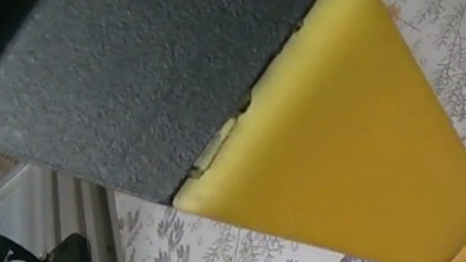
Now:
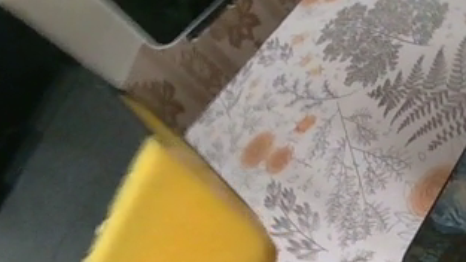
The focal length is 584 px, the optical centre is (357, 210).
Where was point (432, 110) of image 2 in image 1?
out of view
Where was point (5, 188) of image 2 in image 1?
moved
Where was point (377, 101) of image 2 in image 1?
out of view
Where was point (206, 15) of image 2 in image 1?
moved
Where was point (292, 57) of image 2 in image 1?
out of view
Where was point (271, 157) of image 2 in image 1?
hidden
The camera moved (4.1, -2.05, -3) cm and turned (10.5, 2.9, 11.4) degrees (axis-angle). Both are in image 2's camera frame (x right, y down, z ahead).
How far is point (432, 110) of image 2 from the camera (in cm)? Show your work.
Match in image 1: out of view, so can't triangulate
Estimated depth ≈ 41.5 cm
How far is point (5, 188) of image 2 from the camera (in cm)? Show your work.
Match in image 1: it moved, so can't triangulate
Estimated depth ≈ 14.8 cm
